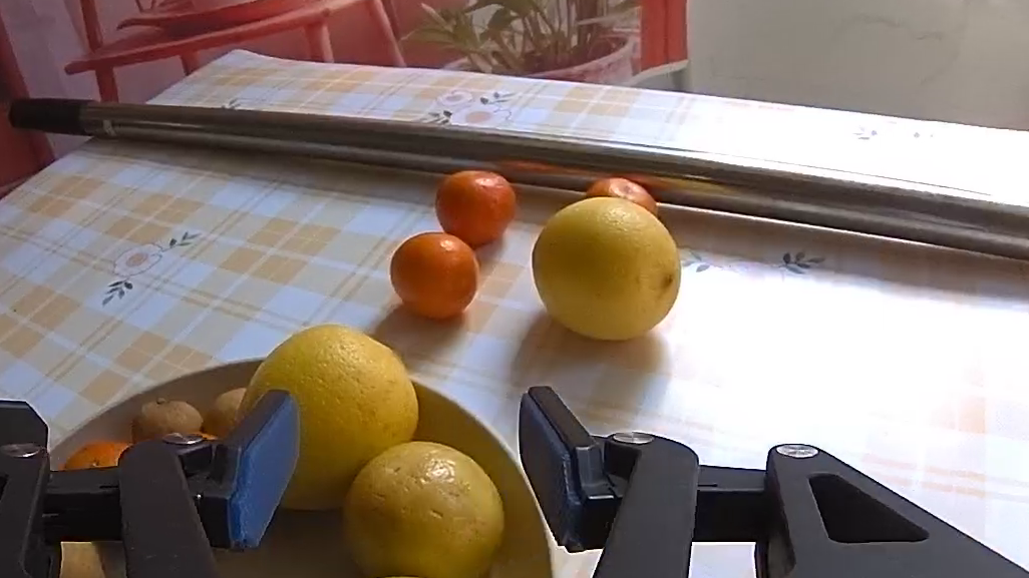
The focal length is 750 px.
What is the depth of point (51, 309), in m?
0.38
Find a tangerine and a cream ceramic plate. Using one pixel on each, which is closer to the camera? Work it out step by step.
Tangerine: pixel (434, 267), depth ≈ 30.9 cm
Cream ceramic plate: pixel (301, 565), depth ≈ 22.3 cm
Comparison: 22.3 < 30.9
Closer: cream ceramic plate
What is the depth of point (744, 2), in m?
1.26
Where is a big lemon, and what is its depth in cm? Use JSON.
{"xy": [423, 511], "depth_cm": 19.3}
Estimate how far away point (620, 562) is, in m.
0.07
